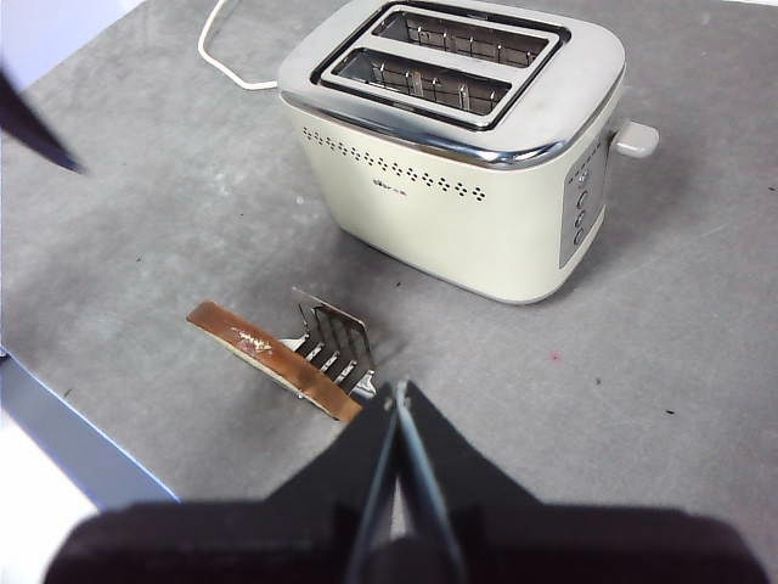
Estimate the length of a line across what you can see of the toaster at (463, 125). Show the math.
Real size ~ 26.9 cm
Opposite edges: (297, 45), (603, 193)
Size in the image = sqrt((603 - 297)**2 + (193 - 45)**2) = 340 px
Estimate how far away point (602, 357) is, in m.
0.441
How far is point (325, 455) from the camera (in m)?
0.093
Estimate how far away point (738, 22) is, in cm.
63.9
